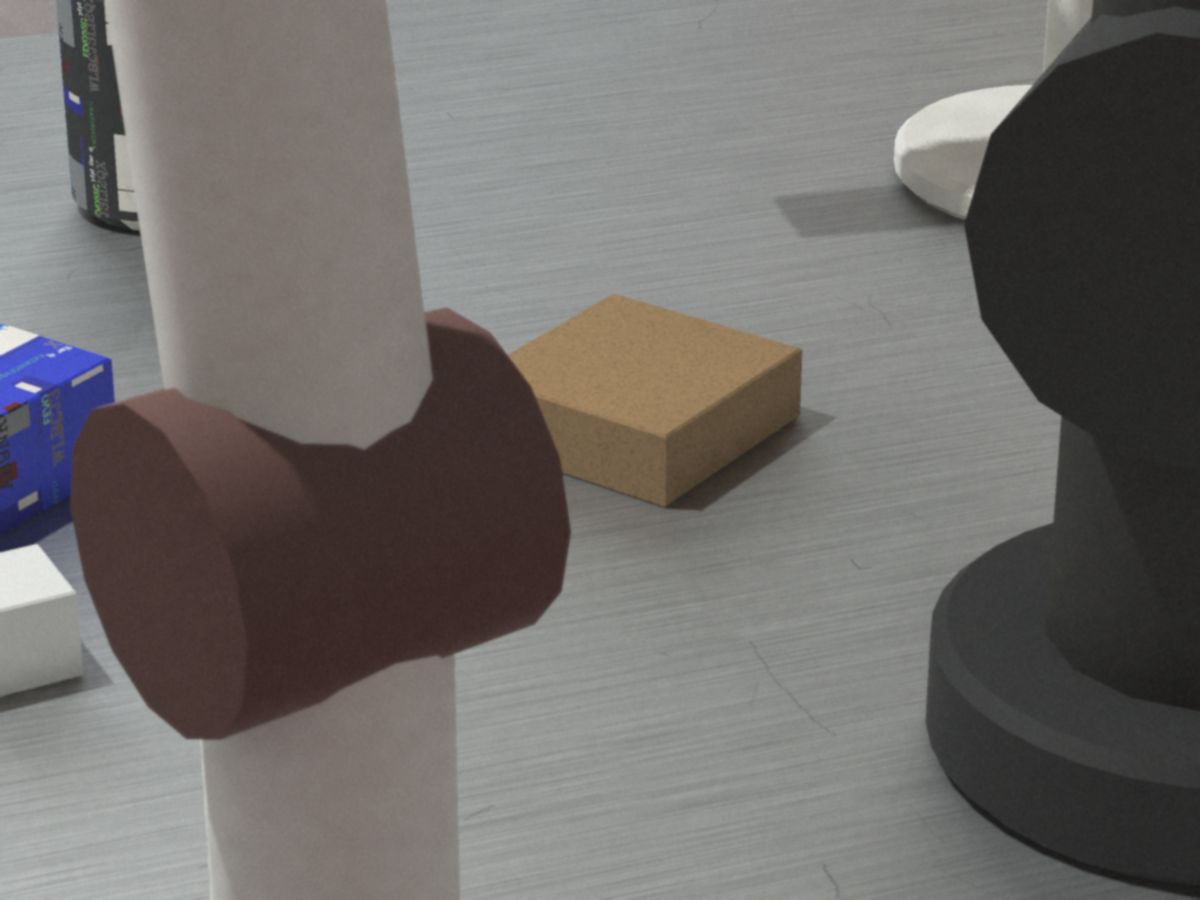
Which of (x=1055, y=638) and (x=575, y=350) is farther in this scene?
(x=575, y=350)

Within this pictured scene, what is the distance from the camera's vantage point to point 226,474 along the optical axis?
549 mm

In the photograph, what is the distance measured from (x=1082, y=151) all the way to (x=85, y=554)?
262 mm

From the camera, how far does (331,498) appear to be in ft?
1.824

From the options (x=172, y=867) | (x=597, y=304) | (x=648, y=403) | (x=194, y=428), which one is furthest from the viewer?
(x=597, y=304)

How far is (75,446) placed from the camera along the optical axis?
0.584 m

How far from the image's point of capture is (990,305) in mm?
755

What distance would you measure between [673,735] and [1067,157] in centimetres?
20.9

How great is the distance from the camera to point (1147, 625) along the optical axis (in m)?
0.795

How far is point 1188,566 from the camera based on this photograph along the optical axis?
0.784 meters

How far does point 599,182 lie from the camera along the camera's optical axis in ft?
3.942

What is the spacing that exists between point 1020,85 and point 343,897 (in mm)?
727

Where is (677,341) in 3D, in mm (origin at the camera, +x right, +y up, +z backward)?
(25, 35, -1018)

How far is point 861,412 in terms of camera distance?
3.374 feet

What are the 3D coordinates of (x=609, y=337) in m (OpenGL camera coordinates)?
(0.003, 0.036, -1.021)

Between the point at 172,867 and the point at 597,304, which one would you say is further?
the point at 597,304

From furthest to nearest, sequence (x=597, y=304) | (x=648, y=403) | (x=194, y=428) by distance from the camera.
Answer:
1. (x=597, y=304)
2. (x=648, y=403)
3. (x=194, y=428)

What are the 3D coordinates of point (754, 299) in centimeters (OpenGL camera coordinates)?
(5.4, 5.2, -110.7)

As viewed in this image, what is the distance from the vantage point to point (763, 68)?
1.311m

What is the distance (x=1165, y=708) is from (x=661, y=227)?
408mm

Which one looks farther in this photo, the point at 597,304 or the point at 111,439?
the point at 597,304

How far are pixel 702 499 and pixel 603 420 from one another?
39mm

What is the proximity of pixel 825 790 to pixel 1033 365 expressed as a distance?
13.9 centimetres
